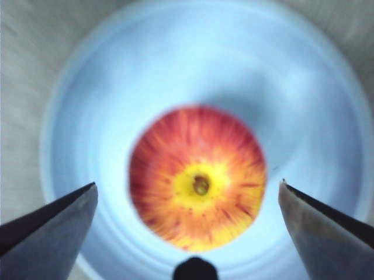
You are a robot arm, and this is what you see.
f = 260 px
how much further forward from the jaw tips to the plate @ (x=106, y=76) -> It's 7.9 centimetres.
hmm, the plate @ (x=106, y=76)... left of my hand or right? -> left
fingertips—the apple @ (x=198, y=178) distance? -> About 1.9 centimetres straight-line.
